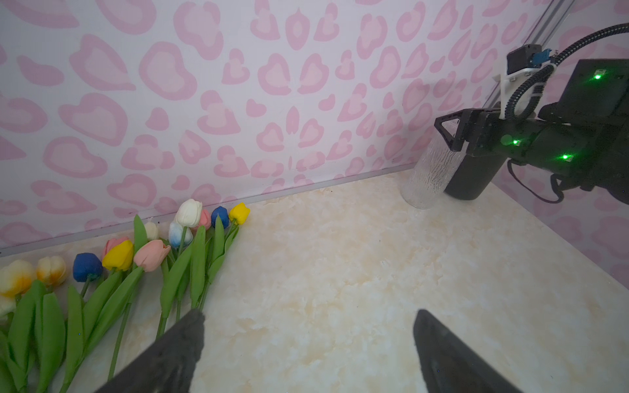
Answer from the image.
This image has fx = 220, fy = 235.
Would the leaf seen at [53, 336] sit on the right once the photo is rotated through 180 degrees? Yes.
Which side edge of the frame is the leaf farthest from: left or right? Right.
